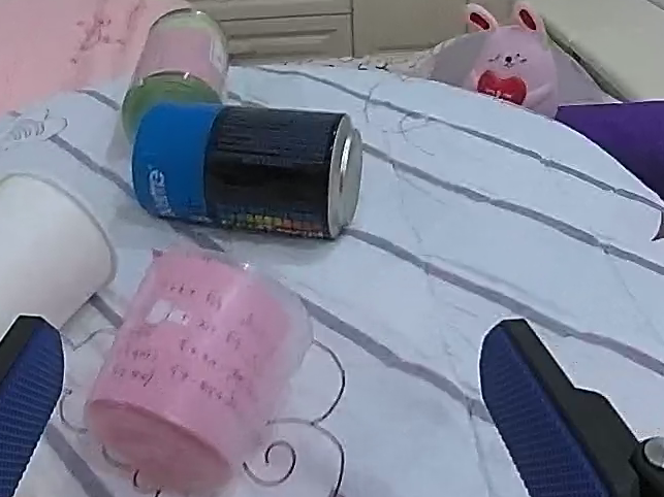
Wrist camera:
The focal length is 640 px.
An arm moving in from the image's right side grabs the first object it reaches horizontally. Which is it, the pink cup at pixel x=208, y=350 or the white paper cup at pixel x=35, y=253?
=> the pink cup
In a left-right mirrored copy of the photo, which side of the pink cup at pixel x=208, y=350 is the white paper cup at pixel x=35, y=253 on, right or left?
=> right
